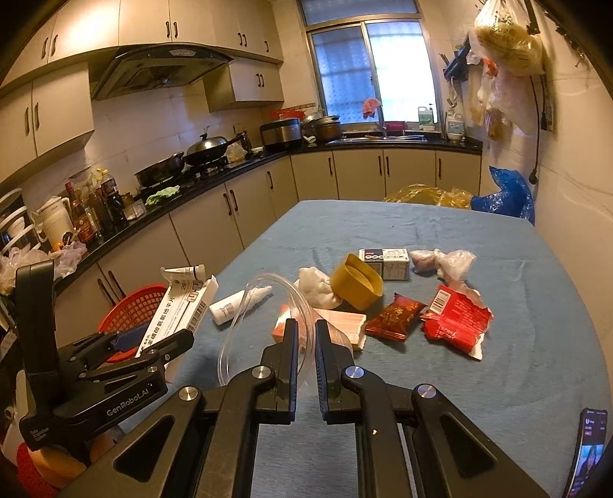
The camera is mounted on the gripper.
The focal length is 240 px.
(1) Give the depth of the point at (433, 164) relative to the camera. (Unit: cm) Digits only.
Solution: 128
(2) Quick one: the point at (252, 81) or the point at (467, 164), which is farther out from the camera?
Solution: point at (252, 81)
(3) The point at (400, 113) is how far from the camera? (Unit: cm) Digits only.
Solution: 166
